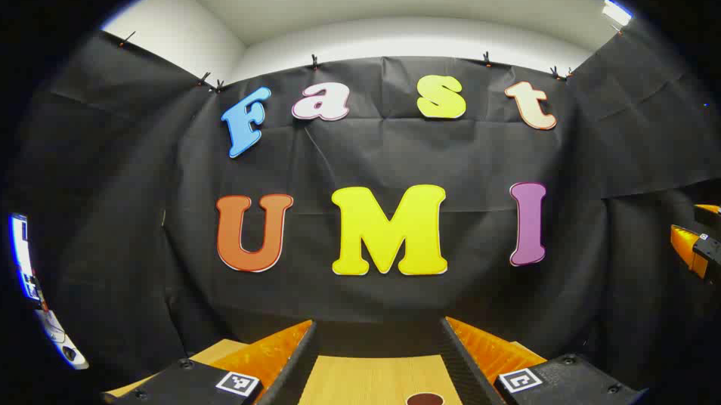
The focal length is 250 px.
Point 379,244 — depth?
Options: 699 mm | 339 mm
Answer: 699 mm
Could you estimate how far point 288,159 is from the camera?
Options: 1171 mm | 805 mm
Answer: 805 mm
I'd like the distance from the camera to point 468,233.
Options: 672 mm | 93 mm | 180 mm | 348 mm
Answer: 672 mm
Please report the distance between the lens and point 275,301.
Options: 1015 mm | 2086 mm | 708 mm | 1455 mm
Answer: 708 mm
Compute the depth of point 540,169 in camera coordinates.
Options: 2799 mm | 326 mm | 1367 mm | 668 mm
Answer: 668 mm
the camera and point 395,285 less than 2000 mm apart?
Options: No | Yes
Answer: Yes
